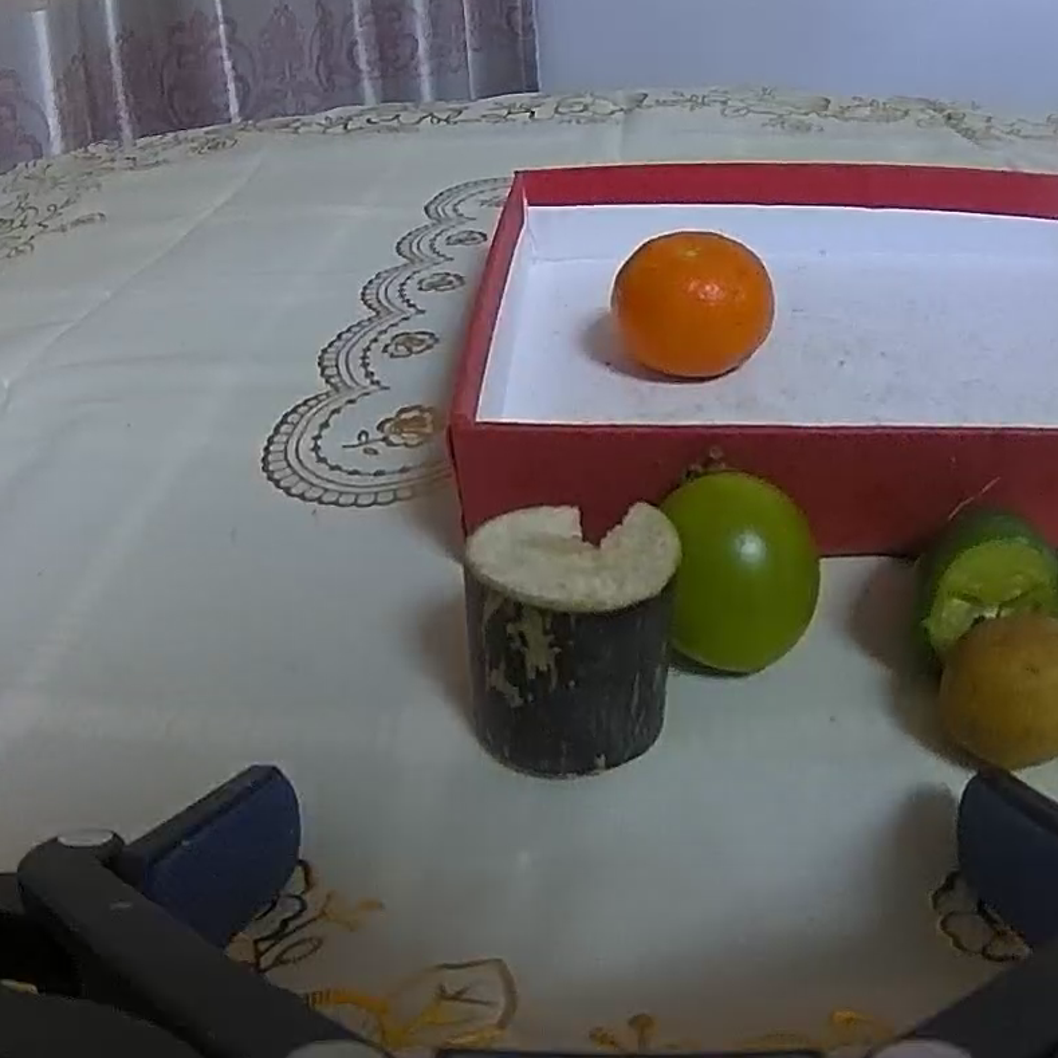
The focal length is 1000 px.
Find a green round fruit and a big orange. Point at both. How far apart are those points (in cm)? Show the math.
Green round fruit: pixel (751, 567), depth ≈ 16.8 cm
Big orange: pixel (692, 295), depth ≈ 25.3 cm
Difference in the image plane ≈ 6.8 cm
Depth difference = 25.3 - 16.8 = 8.5 cm
Distance = √(difference in the image plane² + depth difference²) = √(6.8² + 8.5²) = 10.9 cm
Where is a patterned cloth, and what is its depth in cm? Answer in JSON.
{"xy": [73, 514], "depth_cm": 22.7}
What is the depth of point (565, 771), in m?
0.158
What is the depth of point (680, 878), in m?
0.143
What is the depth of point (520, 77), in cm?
126.4
